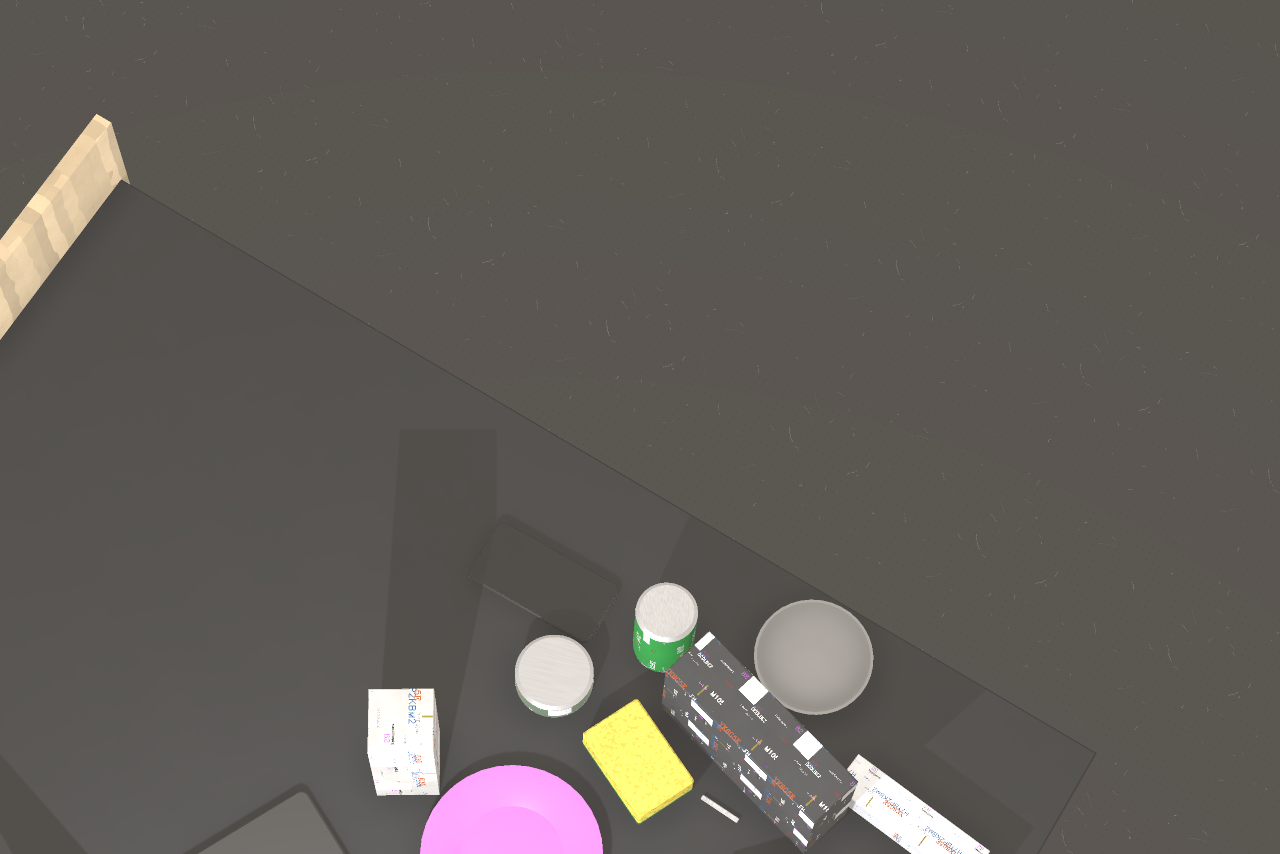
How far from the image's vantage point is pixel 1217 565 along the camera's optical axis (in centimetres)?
408.7

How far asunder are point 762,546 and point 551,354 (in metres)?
0.397

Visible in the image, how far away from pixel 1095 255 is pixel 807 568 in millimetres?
620

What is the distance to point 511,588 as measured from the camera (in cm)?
332.5

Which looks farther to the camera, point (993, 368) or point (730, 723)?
point (993, 368)

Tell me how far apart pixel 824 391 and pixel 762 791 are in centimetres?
107.1

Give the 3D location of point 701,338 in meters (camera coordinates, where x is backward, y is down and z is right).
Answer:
(-4.184, -0.122, 0.085)

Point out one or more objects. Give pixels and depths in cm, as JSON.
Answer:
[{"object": "bowl", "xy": [813, 657], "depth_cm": 331.1}]

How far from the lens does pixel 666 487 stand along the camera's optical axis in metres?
4.106

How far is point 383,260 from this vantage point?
4212 millimetres

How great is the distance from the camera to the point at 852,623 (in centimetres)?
330.4

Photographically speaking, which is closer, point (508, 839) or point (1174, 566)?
point (508, 839)

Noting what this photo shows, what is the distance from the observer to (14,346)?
11.217 feet

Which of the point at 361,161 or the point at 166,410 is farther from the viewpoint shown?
the point at 361,161

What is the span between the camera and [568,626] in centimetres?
331.2

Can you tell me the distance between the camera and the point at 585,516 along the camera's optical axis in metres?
3.366

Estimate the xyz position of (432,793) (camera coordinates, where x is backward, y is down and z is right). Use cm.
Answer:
(-324.3, 39.1, -22.2)

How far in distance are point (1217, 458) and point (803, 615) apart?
1039mm
